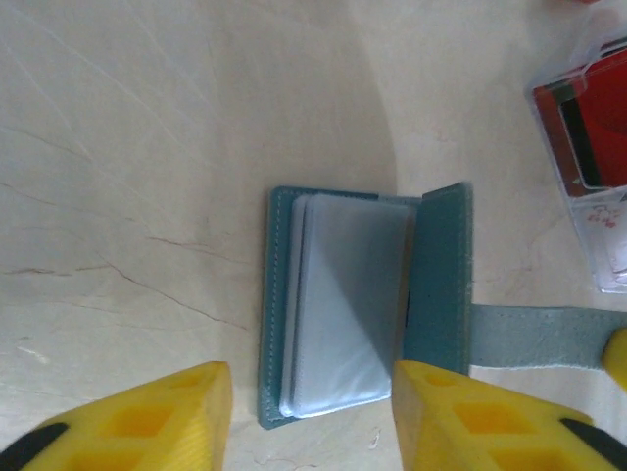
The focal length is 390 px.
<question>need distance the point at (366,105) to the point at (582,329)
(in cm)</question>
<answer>My estimate is 12.5 cm.</answer>
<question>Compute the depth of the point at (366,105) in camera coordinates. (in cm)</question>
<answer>18.2 cm.</answer>
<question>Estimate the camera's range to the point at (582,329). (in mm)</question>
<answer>Approximately 126 mm.</answer>
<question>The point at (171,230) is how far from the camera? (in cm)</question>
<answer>About 14.2 cm from the camera.</answer>
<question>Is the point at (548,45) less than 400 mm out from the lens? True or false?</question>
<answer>true</answer>
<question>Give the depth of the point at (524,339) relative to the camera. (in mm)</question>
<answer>Maybe 129 mm.</answer>
